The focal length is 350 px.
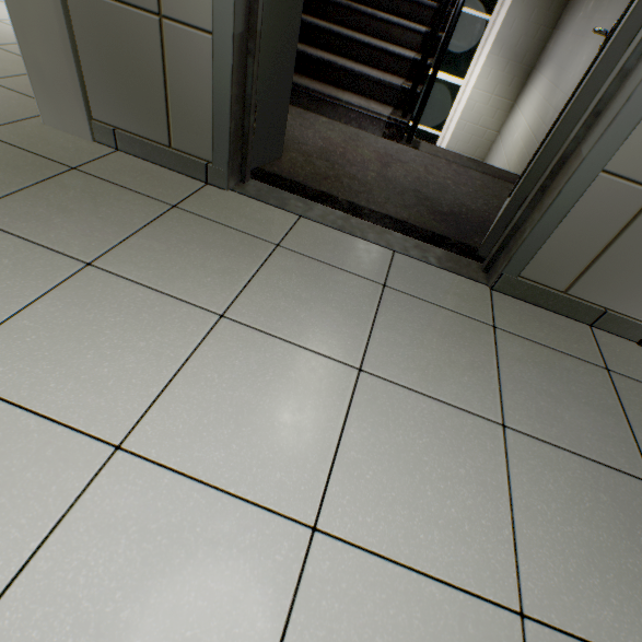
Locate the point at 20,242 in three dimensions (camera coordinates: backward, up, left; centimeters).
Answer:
(-123, 27, 104)

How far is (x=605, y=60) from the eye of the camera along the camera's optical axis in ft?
4.18

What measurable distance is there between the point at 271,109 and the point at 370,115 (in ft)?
4.40

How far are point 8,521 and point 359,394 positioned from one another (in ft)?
2.81

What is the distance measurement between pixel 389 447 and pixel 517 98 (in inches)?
284

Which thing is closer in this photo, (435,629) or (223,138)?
(435,629)

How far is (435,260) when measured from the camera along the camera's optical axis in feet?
5.79

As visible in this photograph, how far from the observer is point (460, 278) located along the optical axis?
67.0 inches

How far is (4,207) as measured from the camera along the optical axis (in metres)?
1.33

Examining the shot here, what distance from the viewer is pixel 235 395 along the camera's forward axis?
1.00 m

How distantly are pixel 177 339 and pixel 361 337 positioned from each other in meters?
0.62

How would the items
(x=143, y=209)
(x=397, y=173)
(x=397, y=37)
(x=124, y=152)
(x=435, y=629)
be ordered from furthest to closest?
(x=397, y=37), (x=397, y=173), (x=124, y=152), (x=143, y=209), (x=435, y=629)

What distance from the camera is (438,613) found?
0.74 meters

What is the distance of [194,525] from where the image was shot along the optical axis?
2.49 feet

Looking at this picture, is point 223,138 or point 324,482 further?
point 223,138

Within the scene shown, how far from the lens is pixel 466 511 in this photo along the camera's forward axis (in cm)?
91

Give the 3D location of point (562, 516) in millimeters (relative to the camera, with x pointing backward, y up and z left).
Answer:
(-958, -544, -672)

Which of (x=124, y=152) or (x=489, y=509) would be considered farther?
(x=124, y=152)

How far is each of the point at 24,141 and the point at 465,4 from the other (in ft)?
22.7

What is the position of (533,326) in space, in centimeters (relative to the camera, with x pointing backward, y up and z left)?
(-156, -2, -95)

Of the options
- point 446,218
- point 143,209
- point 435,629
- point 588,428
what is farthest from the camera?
point 446,218

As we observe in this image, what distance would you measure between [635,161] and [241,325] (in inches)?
59.3

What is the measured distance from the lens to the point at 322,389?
3.53 feet
